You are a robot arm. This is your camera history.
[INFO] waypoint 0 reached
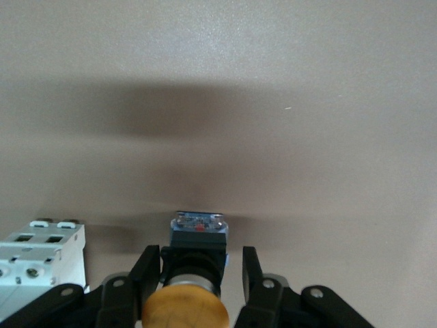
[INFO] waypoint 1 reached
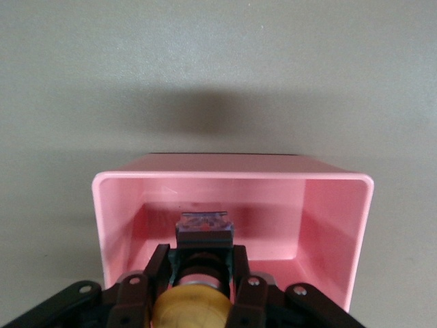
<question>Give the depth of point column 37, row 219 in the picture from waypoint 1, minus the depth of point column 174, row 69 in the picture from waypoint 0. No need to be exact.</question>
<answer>6 centimeters</answer>
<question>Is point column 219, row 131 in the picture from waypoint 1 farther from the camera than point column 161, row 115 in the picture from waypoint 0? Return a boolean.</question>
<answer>True</answer>
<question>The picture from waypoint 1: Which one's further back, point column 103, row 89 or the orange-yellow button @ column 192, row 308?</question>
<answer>Point column 103, row 89</answer>
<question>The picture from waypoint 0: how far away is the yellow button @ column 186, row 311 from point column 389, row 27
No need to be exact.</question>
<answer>19 centimeters</answer>
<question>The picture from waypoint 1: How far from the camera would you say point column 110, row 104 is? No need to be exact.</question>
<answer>19 centimeters</answer>
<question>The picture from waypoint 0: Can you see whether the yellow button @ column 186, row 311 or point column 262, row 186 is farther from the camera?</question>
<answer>Point column 262, row 186</answer>
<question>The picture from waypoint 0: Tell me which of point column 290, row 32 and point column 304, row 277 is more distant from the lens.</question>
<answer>Point column 304, row 277</answer>
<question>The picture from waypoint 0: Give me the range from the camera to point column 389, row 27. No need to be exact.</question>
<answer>16 centimeters</answer>
